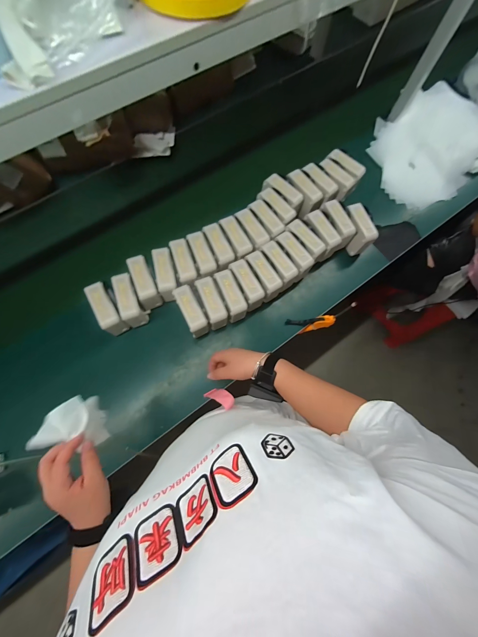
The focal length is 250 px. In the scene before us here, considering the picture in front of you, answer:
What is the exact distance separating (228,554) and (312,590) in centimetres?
6.1

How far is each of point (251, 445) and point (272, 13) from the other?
69.3cm

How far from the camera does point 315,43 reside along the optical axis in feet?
3.166

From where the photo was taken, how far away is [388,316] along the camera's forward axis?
125.8 centimetres

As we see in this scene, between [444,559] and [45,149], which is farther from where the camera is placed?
[45,149]

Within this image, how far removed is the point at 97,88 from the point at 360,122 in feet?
3.077

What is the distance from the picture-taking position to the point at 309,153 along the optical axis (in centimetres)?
95.2

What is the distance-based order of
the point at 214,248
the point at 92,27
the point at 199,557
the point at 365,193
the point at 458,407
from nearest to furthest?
the point at 199,557
the point at 92,27
the point at 214,248
the point at 365,193
the point at 458,407

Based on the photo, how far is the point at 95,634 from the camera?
184 mm

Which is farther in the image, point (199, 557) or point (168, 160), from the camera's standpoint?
point (168, 160)

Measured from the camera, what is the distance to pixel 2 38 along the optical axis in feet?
1.048

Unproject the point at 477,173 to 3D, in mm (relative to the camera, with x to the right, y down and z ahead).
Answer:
(828, -504, 869)

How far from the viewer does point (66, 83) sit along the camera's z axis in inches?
13.53

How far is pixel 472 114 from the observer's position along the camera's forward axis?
33.93 inches

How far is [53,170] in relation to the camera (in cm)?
77.7

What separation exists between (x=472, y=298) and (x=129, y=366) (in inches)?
47.72

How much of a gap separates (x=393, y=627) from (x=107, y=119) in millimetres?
1070

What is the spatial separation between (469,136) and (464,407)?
4.052ft

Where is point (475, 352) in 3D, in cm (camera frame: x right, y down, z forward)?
(122.9, 17.9, 130.0)

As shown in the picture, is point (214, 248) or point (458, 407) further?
point (458, 407)

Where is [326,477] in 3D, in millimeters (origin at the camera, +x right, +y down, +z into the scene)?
(75, 137, 214)

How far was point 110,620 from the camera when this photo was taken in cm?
18.6

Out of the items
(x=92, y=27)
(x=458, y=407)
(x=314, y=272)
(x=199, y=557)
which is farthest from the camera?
(x=458, y=407)
